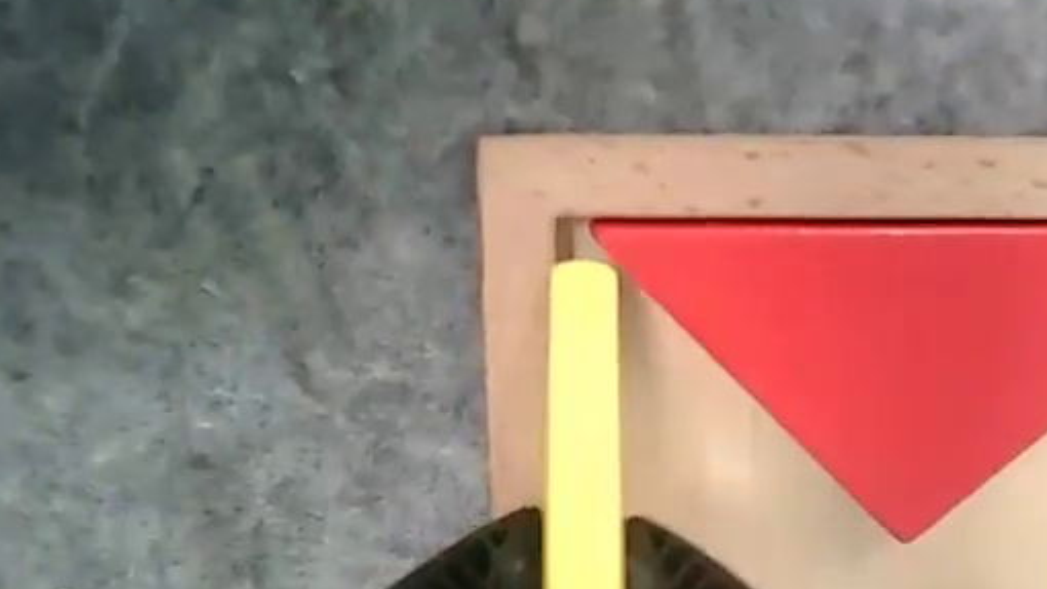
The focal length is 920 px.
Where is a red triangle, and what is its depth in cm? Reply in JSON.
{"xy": [914, 345], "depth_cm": 13.3}
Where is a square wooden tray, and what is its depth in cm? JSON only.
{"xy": [518, 317], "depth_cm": 12.6}
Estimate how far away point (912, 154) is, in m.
0.123
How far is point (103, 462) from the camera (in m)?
0.134
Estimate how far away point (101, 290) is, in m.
0.126
